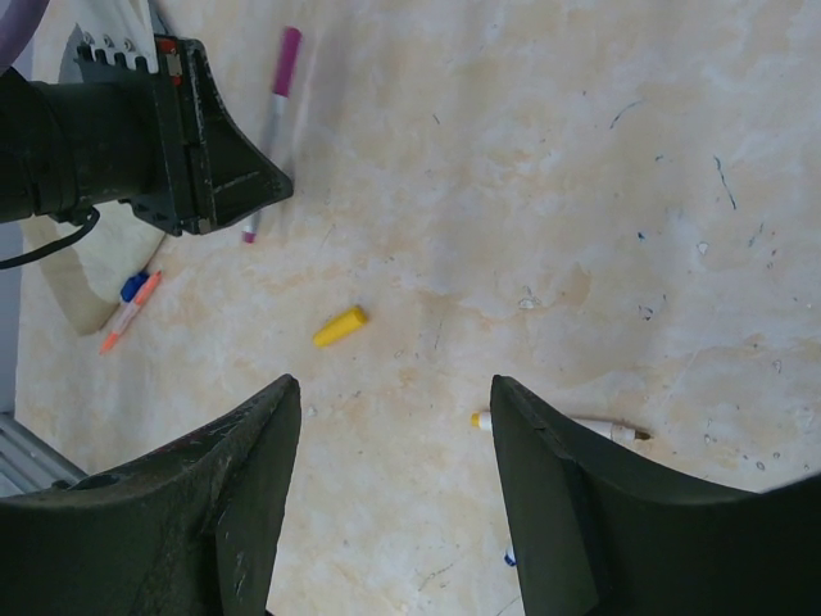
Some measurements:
If someone wants the gripper to touch the magenta-capped pen at 291,37, which way, left or right, should they move it in the camera's view?
[A] left
[B] right
=> [A] left
In the camera image, which side of the magenta-capped pen at 291,37, right or left, is the one farther from the gripper?
[A] right
[B] left
=> [B] left
